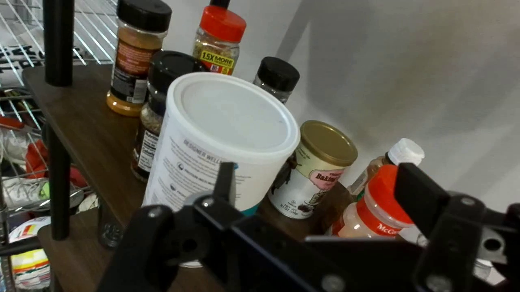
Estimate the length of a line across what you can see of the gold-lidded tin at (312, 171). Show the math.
Actual size ≈ 12.1 cm
Endpoints: (290, 218), (335, 127)
Size in the image = √((335 - 290)² + (218 - 127)²) = 102 px
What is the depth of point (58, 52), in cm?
35.3
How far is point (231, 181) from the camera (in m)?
0.14
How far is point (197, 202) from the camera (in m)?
0.12
